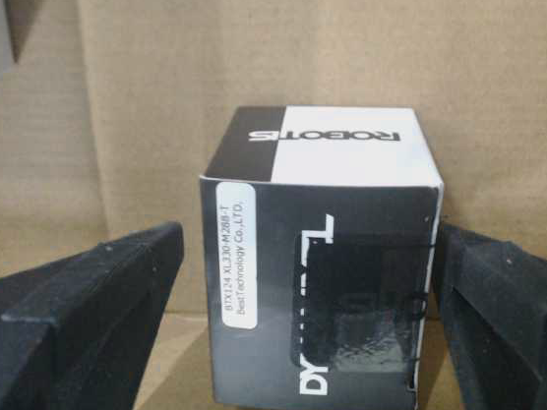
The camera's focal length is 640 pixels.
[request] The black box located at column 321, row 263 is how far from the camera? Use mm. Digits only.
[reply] 131
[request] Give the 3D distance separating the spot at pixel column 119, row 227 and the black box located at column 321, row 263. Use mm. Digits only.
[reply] 85
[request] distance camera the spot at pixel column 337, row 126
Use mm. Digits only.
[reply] 156
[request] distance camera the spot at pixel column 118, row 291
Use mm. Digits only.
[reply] 114
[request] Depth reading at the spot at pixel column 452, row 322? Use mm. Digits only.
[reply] 140
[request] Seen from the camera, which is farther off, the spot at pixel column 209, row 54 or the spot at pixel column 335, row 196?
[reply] spot at pixel column 209, row 54
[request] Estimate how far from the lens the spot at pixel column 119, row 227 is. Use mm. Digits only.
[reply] 194
